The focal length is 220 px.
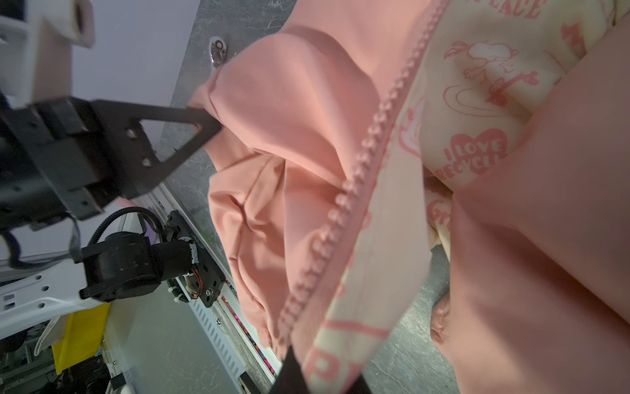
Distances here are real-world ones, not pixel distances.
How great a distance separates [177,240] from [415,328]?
415mm

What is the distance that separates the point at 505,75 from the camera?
15.0 centimetres

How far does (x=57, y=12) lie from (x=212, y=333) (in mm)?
439

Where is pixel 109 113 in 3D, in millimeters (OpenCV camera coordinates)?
(-142, -49, 150)

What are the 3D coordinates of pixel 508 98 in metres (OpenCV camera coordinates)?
(0.130, -0.059, 0.151)

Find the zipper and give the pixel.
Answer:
(371, 137)

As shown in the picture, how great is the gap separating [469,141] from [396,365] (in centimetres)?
22.8

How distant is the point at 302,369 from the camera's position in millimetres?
62

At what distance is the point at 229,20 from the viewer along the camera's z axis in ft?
1.305

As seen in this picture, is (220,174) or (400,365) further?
(400,365)

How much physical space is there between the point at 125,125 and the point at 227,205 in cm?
8.6

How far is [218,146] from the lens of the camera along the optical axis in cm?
19.3

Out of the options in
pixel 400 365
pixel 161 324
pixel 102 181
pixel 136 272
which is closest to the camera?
pixel 102 181

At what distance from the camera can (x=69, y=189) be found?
0.132 metres

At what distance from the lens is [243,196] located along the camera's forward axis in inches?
7.29

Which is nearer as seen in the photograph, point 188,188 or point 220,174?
point 220,174

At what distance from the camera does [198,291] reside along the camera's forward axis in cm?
41.2

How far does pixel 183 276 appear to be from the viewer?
0.451 m
